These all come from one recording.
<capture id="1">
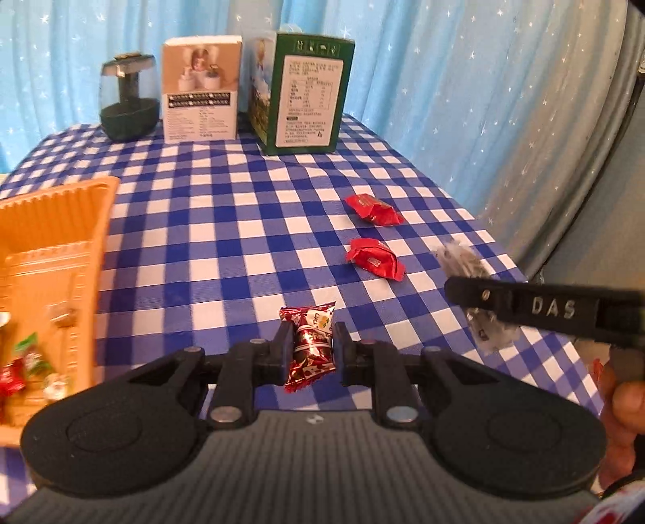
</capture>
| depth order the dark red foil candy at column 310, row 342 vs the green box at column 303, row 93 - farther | The green box. |
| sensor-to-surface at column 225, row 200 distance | 0.36 m. |
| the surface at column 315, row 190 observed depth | 0.41 m. |
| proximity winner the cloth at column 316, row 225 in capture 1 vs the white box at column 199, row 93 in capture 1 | The cloth. |
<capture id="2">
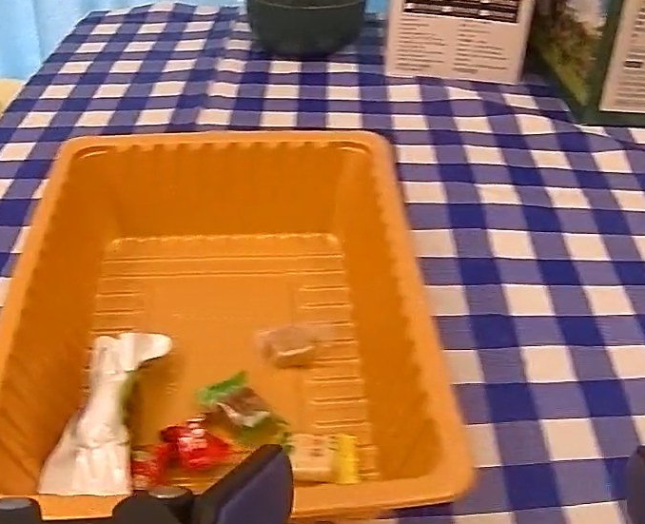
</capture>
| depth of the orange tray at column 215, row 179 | 0.46 m. |
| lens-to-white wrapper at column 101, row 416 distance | 0.33 m. |
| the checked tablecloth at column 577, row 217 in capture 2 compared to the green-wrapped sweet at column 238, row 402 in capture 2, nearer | The green-wrapped sweet. |
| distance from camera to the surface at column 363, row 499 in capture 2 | 0.26 m. |
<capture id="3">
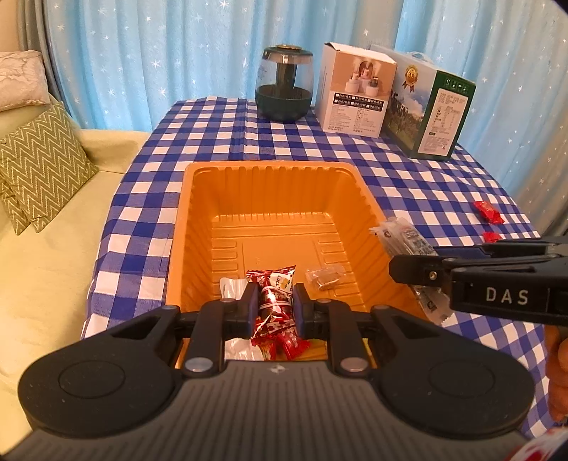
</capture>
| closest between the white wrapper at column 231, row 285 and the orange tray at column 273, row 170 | The white wrapper. |
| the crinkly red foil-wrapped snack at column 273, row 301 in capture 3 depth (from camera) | 0.14 m. |
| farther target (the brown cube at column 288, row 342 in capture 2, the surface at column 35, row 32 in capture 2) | The surface at column 35, row 32 in capture 2. |
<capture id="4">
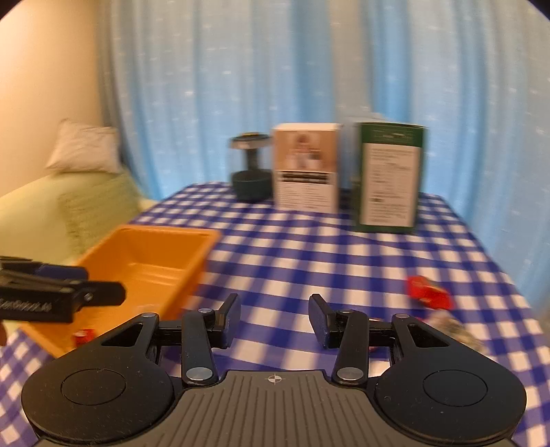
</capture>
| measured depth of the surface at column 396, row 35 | 0.51 m. |
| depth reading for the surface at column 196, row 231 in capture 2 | 0.48 m. |
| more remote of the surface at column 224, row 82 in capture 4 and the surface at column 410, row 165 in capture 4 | The surface at column 224, row 82 in capture 4. |
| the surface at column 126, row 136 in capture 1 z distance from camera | 0.45 m. |
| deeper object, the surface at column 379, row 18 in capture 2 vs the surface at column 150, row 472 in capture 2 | The surface at column 379, row 18 in capture 2. |
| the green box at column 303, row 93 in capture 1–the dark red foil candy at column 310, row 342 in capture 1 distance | 0.40 m. |
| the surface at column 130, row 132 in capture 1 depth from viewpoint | 0.45 m. |
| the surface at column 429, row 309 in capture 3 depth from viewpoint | 0.15 m. |
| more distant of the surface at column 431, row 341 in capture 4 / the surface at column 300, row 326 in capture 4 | The surface at column 300, row 326 in capture 4. |
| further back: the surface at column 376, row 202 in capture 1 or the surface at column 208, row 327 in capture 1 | The surface at column 376, row 202 in capture 1. |
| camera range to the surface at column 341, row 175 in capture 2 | 0.47 m. |
